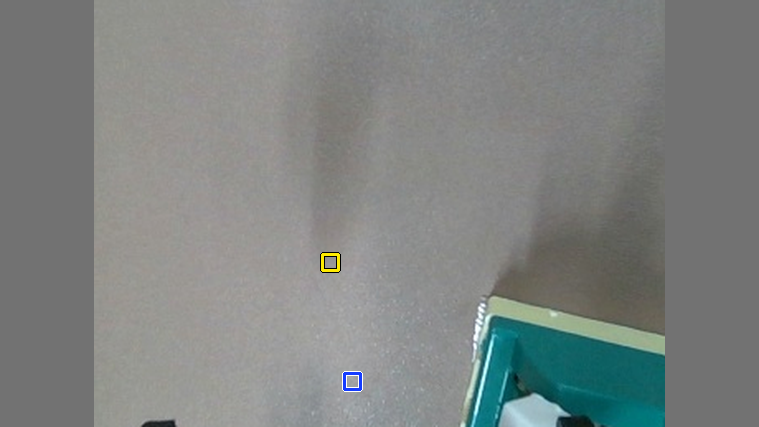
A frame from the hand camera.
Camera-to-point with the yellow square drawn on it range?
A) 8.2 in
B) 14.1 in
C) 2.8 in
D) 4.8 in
A) 8.2 in
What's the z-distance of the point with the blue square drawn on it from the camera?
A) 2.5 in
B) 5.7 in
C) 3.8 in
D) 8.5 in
D) 8.5 in
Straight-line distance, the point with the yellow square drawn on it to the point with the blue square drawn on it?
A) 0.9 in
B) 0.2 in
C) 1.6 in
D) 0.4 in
C) 1.6 in
